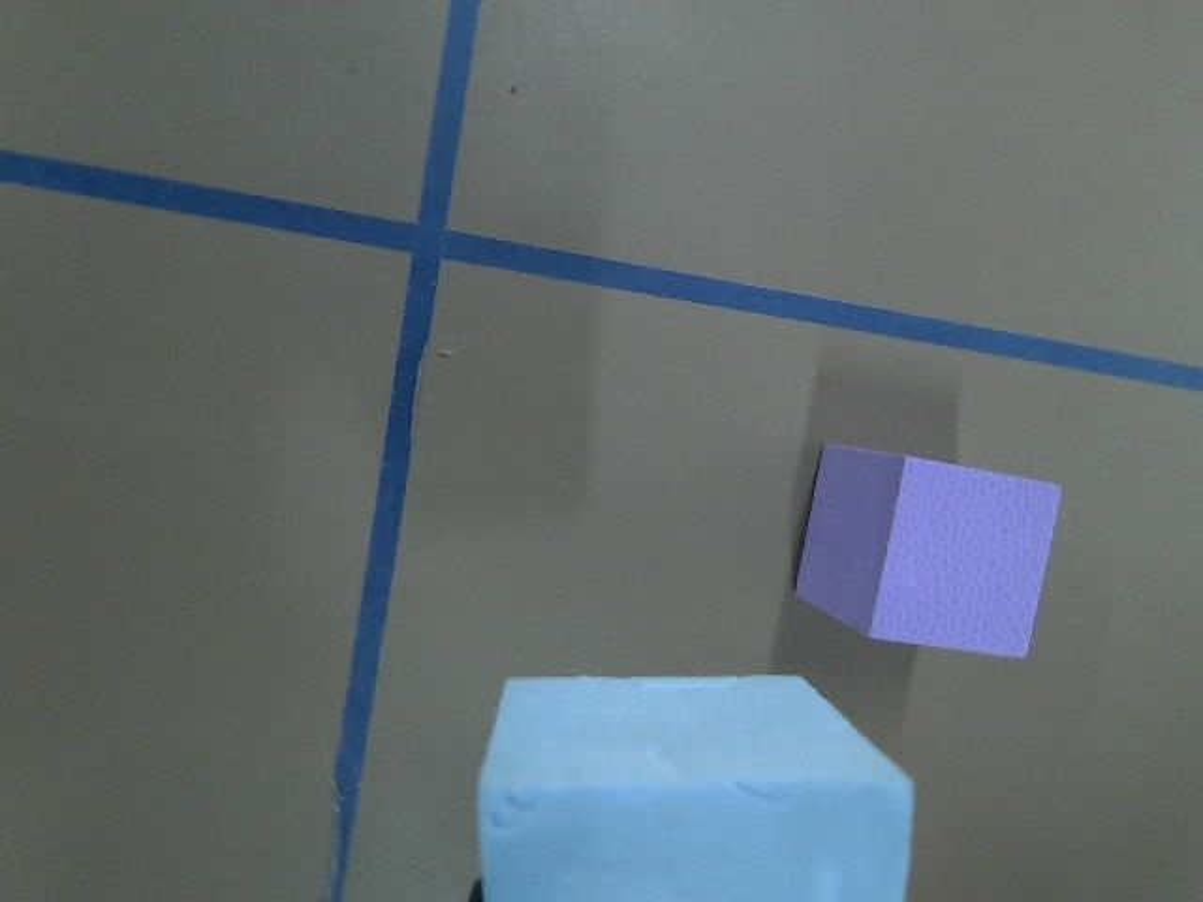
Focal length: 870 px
From the camera's viewpoint, should the blue block at column 690, row 788 be moved right or left to close the sideways gap to the purple block at column 925, row 553?
Right
Where should a text box go to avoid covering the purple block at column 925, row 553, left or right?
Left
Using the usual image convention with the origin at the top-left corner, which has a smaller row index: the purple block at column 925, row 553 or the blue block at column 690, row 788?
The purple block
Suppose the blue block at column 690, row 788 were placed in the purple block at column 925, row 553's spot. Would it appear smaller in the camera image than it does now?
Yes
